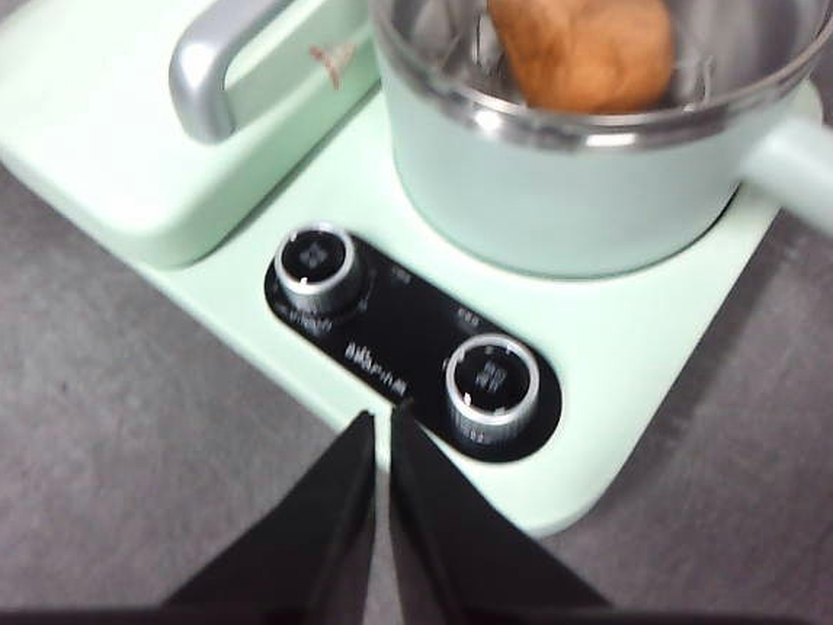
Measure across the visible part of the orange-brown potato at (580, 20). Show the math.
Actual size ≈ 6.6 cm
Opposite edges: (492, 20), (669, 20)
Size in the image = 669 - 492 = 177 px
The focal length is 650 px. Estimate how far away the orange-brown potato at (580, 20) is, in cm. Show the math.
Depth = focal length * actual size / size in the image = 650 * 6.6 / 177 = 24.2 cm
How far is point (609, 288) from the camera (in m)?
0.264
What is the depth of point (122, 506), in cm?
30.0
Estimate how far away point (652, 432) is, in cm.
28.9
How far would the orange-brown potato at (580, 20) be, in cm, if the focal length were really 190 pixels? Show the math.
Depth = focal length * actual size / size in the image = 190 * 6.6 / 177 = 7.1 cm
